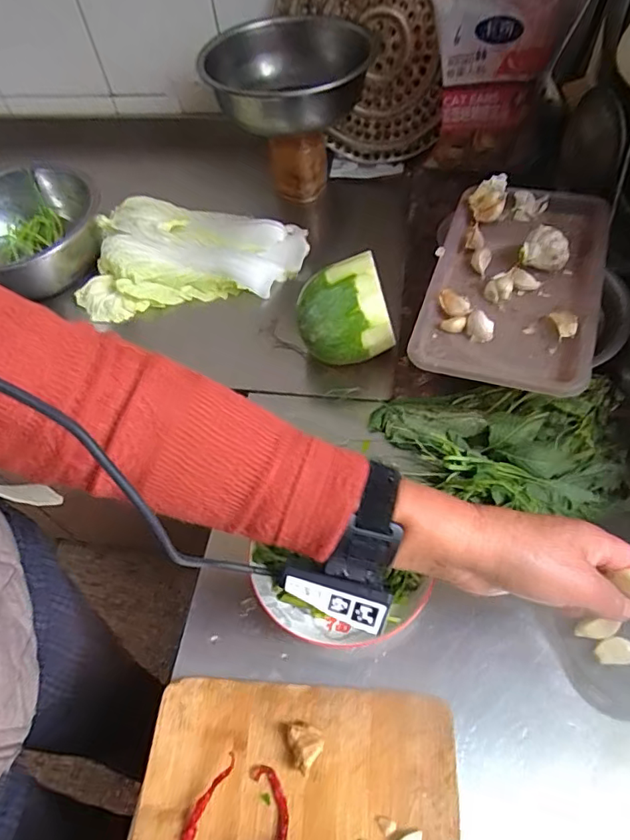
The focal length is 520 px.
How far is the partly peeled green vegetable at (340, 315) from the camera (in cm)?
55.1
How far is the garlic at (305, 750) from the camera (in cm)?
36.7
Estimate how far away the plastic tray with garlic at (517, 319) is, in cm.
51.4
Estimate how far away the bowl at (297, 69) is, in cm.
66.5
